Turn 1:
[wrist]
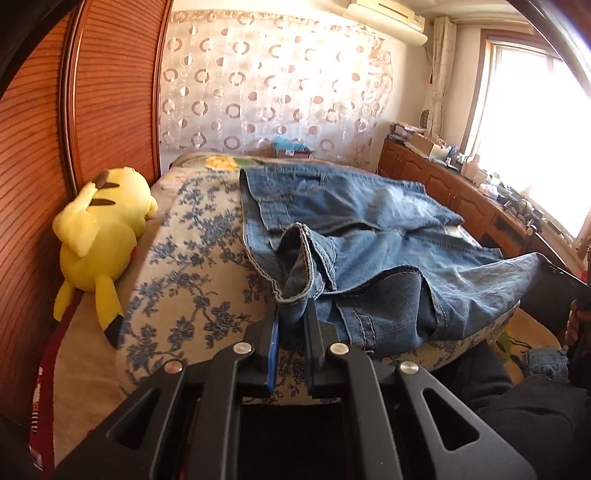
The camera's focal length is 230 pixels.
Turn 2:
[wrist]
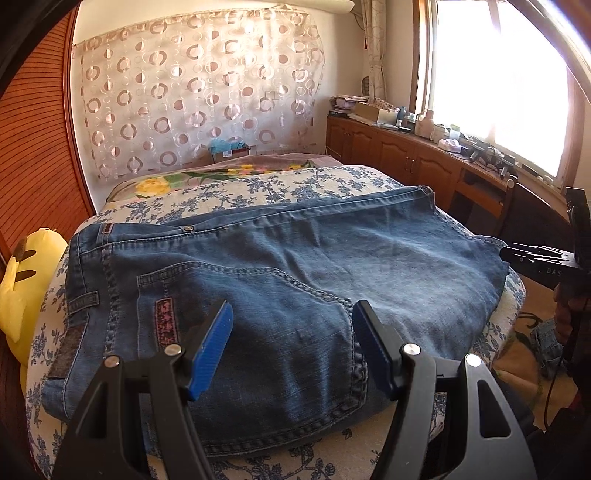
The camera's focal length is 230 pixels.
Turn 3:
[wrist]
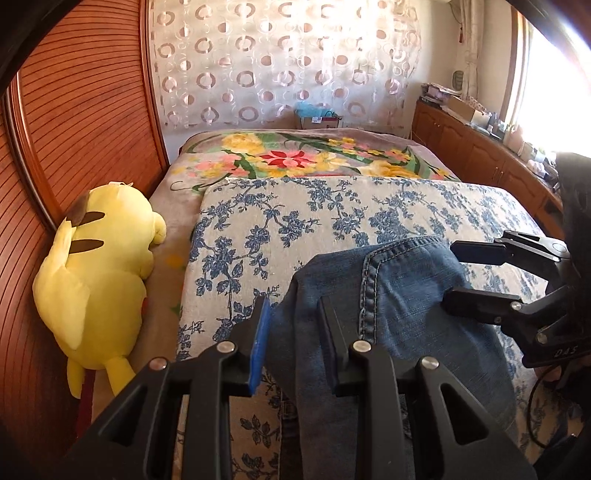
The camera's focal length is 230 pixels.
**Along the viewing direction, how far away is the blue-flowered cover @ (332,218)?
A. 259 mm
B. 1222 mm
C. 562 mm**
A.

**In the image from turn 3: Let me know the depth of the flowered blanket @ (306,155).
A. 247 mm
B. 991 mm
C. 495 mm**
B.

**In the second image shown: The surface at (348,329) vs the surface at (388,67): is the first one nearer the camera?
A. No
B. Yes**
B.

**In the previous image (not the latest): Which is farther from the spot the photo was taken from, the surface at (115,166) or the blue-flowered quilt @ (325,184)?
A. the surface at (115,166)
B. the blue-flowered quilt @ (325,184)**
A.

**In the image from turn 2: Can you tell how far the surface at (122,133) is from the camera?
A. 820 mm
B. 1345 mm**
B.

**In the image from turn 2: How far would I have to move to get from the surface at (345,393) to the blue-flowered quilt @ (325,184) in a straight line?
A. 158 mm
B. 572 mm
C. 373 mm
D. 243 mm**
C.

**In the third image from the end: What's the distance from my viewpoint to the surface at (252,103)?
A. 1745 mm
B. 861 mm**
A.

